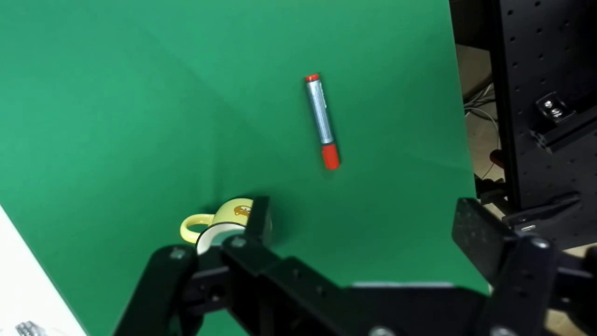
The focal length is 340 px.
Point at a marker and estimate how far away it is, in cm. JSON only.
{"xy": [321, 116], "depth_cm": 44.1}
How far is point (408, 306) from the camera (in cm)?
8.8
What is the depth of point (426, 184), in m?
0.483
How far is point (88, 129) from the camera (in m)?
0.482
